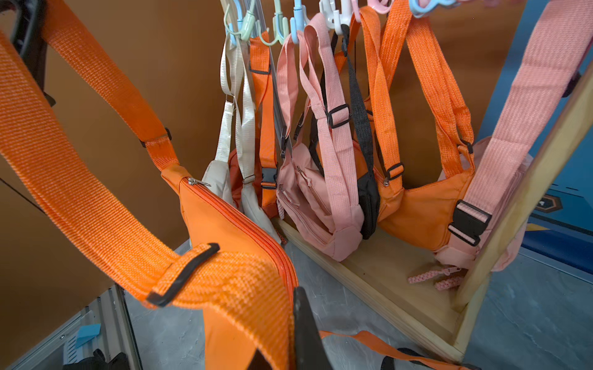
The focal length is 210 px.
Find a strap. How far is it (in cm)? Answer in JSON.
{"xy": [65, 32], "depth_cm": 15.3}
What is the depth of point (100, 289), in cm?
60.6
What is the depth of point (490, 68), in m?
0.36
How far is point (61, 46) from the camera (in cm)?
15.5
